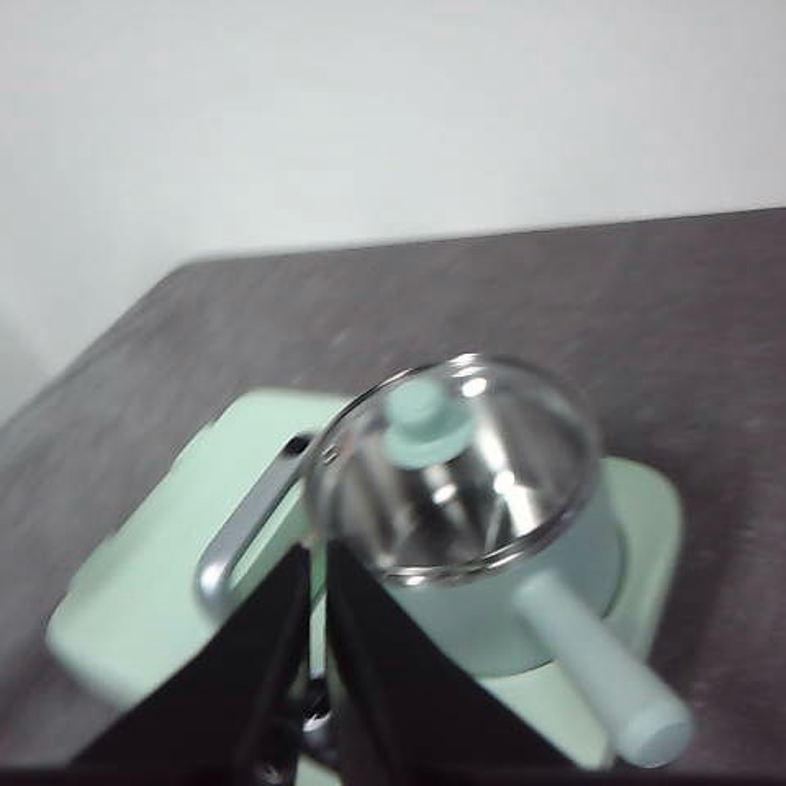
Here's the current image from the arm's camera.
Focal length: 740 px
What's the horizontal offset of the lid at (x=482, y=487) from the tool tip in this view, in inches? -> 3.6 inches right, more or less.
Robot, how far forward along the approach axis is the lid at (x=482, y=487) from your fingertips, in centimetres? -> The lid at (x=482, y=487): 25.7 centimetres.
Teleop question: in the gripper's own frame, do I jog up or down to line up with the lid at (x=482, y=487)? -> Move down.
